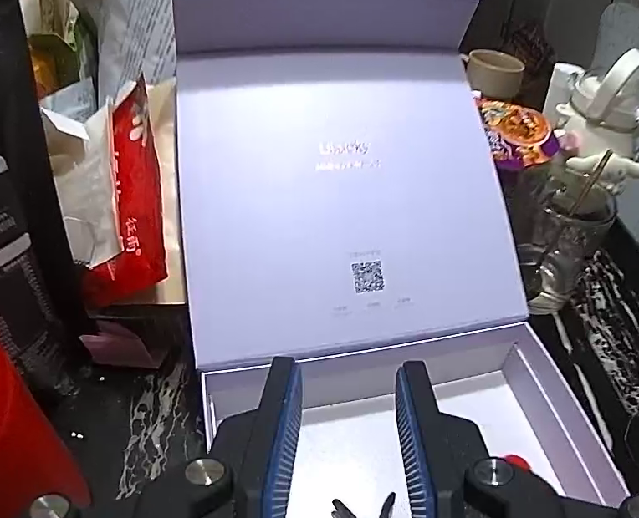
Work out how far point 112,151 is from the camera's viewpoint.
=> Approximately 32.0 centimeters
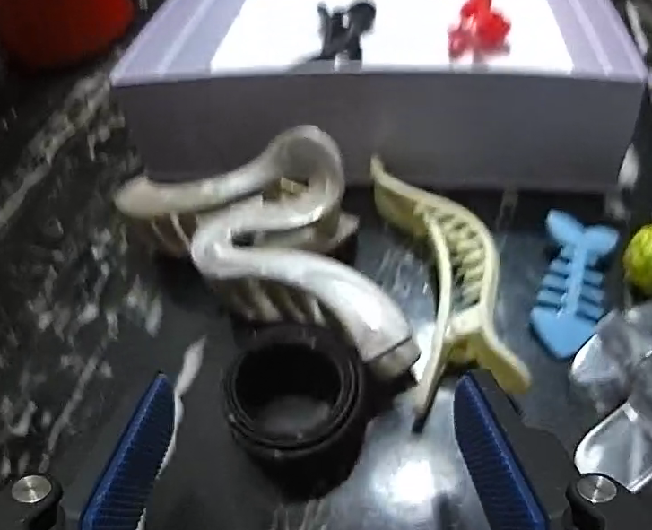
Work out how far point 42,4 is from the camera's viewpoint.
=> Approximately 30.3 centimeters
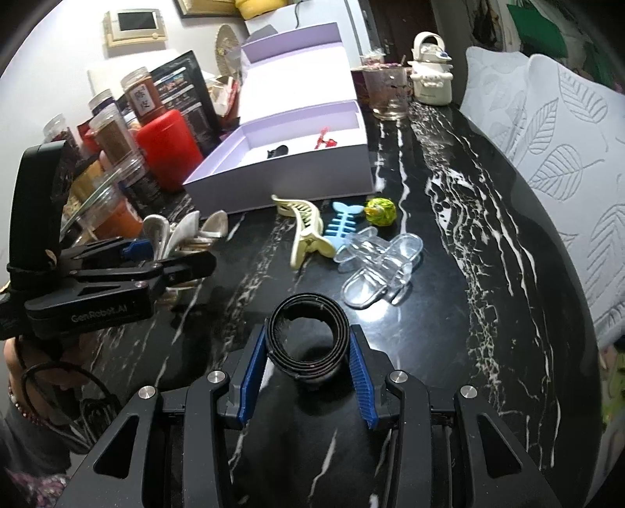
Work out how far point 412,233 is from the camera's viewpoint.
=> Approximately 17.9 centimeters
